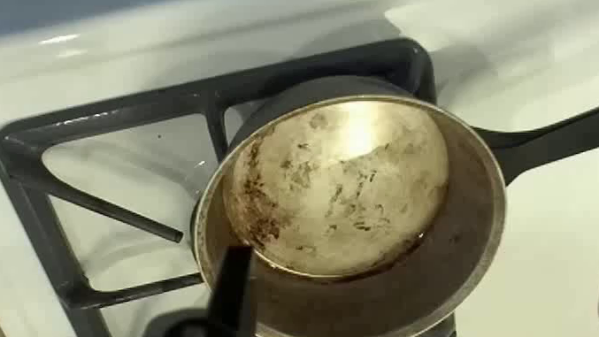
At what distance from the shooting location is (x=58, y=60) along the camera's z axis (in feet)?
1.190

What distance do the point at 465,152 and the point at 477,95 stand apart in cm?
6.4

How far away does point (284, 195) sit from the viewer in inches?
15.11

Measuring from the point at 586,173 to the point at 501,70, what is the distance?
10.8 centimetres

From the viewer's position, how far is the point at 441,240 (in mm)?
400

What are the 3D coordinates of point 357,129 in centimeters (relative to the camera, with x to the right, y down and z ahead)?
(3.3, -2.2, 37.4)

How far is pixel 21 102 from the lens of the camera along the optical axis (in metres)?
0.372

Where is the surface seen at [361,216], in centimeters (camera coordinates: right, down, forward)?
(3.8, 2.9, 39.7)

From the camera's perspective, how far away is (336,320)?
0.389m

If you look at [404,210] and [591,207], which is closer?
[404,210]

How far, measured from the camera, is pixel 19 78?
1.198ft

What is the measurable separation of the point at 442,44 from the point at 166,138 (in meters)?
0.181

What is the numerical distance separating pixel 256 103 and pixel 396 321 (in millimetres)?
155

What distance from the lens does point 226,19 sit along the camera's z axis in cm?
36.2

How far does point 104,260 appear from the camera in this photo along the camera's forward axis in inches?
17.76

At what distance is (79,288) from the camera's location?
428 mm

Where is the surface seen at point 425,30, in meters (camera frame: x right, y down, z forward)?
(0.074, -0.081, 0.380)

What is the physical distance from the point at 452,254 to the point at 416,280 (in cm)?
3.0

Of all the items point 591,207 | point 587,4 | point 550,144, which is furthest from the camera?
point 591,207

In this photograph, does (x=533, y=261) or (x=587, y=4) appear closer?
(x=587, y=4)

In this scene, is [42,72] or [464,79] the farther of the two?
[464,79]

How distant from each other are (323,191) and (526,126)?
0.469 ft

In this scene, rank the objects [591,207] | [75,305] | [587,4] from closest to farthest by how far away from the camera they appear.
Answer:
[587,4]
[75,305]
[591,207]
